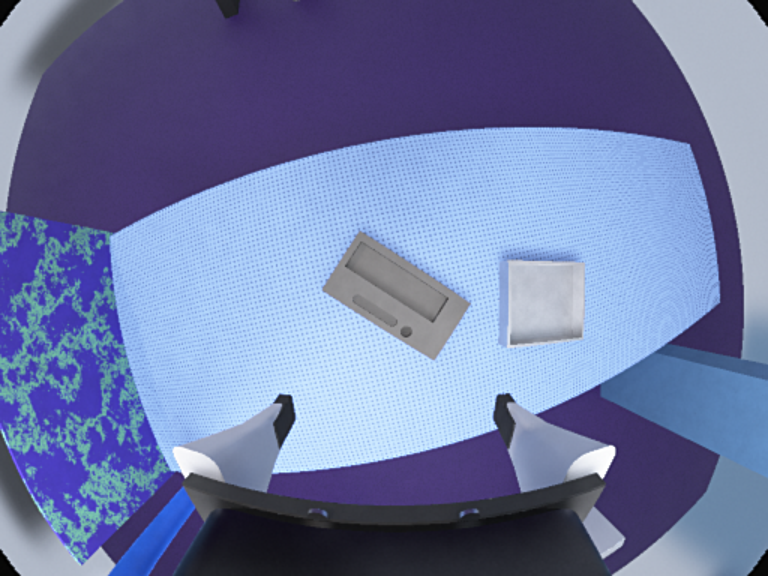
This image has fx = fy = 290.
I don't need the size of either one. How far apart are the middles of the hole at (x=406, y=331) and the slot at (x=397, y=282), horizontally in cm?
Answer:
About 8cm
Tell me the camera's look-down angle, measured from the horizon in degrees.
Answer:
About 88 degrees
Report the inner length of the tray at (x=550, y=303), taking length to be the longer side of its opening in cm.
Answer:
About 16cm
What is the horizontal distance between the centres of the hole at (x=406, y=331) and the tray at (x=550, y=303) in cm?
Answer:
About 25cm
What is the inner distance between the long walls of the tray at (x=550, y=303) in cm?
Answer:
About 13cm
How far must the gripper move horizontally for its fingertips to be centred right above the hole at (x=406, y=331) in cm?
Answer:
About 5cm
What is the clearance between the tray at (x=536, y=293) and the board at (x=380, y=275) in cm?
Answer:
About 6cm
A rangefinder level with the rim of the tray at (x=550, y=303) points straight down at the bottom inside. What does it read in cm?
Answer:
About 3cm
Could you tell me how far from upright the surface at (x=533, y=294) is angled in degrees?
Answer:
About 90 degrees
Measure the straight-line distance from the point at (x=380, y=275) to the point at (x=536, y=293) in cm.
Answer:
About 27cm
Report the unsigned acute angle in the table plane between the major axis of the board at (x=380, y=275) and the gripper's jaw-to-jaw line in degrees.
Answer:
About 33 degrees
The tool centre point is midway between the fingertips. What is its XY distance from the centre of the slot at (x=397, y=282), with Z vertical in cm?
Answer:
About 6cm
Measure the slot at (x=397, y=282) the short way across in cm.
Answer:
About 5cm
